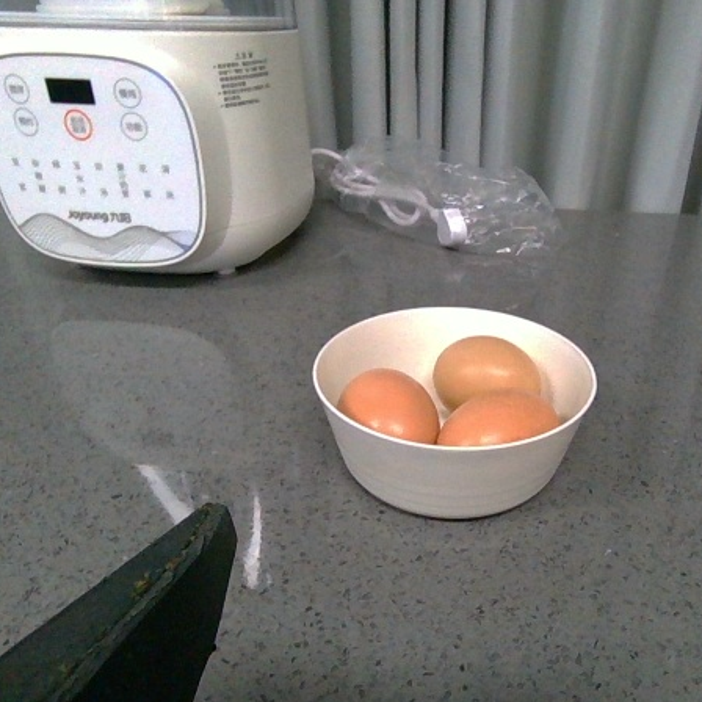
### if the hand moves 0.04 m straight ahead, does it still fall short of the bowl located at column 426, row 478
Yes.

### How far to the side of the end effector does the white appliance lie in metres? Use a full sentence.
I need to move sideways to line up with the white appliance, and the move is 0.187 m left.

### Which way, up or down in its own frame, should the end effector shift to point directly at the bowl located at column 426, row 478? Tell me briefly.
You'd move down.

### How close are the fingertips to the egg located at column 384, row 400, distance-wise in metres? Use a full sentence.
The egg located at column 384, row 400 is located 0.158 m from the end effector's fingertips.

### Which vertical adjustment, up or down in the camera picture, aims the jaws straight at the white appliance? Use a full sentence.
To be aimed dead at the white appliance, I should move in my camera view up.

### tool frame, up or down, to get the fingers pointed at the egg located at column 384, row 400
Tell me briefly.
Move down.

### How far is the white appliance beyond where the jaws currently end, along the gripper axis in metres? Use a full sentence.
Depth-wise, along the approach, the white appliance lies in front of the fingers by 0.341 m.

